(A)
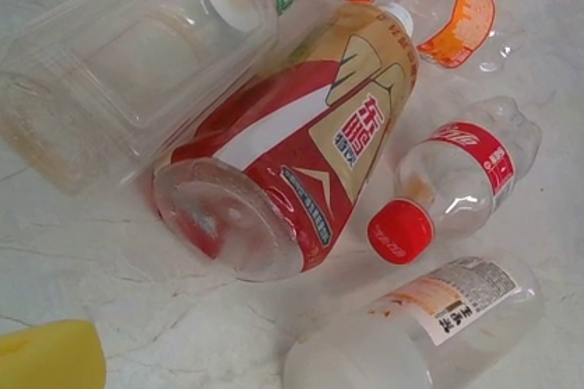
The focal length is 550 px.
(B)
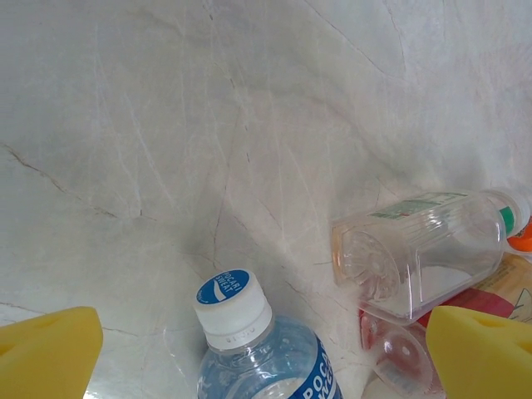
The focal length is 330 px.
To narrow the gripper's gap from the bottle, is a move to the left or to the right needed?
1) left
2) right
2
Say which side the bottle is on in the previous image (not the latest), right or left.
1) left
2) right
2
